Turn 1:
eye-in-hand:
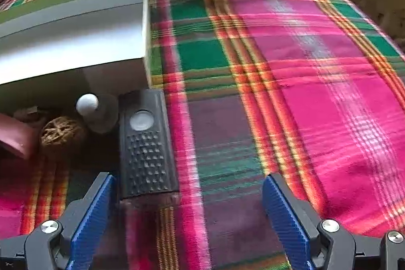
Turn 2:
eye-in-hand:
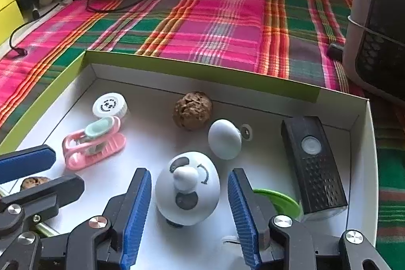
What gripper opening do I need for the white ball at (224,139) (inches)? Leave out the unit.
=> 1.0
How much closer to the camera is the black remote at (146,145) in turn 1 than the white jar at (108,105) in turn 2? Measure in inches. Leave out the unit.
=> 2.5
